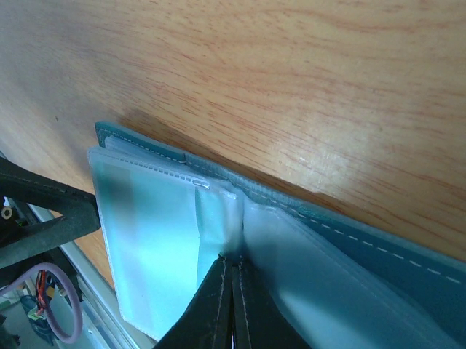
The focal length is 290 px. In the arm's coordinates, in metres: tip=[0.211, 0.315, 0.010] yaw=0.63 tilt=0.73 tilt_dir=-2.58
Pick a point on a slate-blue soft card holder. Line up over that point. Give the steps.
Slate-blue soft card holder: at (431, 278)
Going straight down, the gripper lands at: (241, 267)
Gap right in the picture ≈ 0.050 m
Gap up in the picture ≈ 0.028 m, ignoring height (the point only appears below the landing spot because of the viewpoint)
Picture right, in the arm's axes = (cos(yaw), sin(yaw)) = (cos(0.63), sin(0.63)) = (0.808, 0.589)
Picture up, in the arm's axes = (-sin(yaw), cos(yaw)) = (-0.589, 0.808)
Move = gap right * picture right + gap up * picture up = 0.050 * (0.808, 0.589) + 0.028 * (-0.589, 0.808) = (0.024, 0.052) m
Target = tip + move = (0.211, 0.315) + (0.024, 0.052) = (0.235, 0.367) m
Distance to move = sqrt(0.024^2 + 0.052^2) = 0.057 m
Lined up before the move (within 0.02 m)? 0.057 >= 0.02, so no
